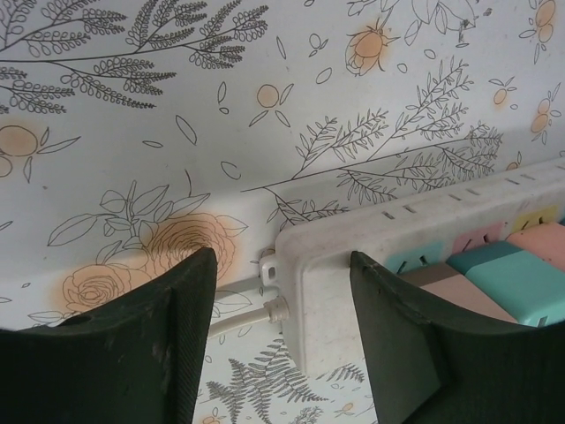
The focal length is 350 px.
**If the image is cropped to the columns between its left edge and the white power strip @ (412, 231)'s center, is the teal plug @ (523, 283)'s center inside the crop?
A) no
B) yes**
A)

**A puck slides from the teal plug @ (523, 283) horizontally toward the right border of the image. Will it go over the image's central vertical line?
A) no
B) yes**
A)

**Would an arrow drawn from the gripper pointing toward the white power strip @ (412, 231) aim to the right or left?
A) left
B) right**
B)

